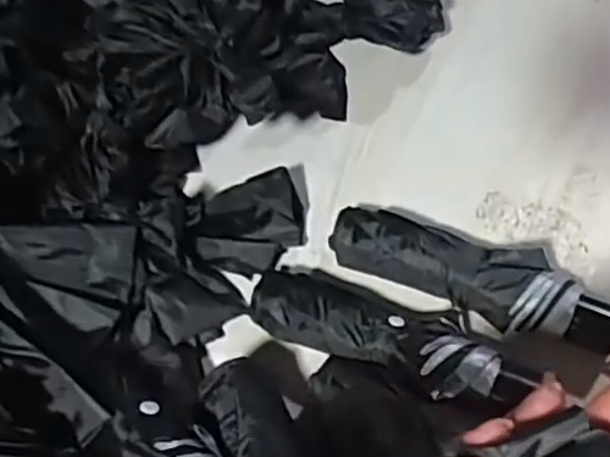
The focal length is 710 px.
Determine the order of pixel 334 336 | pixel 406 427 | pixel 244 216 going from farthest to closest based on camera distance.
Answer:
pixel 244 216, pixel 334 336, pixel 406 427

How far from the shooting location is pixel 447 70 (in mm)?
678

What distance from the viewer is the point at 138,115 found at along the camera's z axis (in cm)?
59.0

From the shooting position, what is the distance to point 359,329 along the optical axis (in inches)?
21.18

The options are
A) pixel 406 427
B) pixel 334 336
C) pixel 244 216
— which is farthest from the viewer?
pixel 244 216

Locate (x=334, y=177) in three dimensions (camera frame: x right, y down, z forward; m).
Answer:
(0.029, -0.046, 0.658)

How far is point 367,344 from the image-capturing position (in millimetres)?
534

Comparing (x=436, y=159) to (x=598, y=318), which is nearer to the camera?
(x=598, y=318)

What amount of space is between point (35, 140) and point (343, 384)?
0.274 m

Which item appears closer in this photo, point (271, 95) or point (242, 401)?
point (242, 401)

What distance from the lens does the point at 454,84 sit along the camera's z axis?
2.204 ft

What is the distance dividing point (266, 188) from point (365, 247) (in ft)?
0.334

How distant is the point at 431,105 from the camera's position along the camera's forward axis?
0.667m

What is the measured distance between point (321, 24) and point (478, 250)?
10.83 inches

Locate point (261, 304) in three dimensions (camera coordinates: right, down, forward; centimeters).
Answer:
(-3.2, 6.0, 57.1)

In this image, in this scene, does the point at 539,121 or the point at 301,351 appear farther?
the point at 539,121

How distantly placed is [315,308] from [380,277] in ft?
0.210

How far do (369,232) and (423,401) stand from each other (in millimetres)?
142

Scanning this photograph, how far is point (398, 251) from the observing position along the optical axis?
558 millimetres

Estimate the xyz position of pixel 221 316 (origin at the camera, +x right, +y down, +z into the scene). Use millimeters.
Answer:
(-65, 72, 595)

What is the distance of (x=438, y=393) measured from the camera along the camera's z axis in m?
0.501

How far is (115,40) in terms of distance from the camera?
593 millimetres

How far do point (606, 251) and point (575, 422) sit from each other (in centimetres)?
37.0
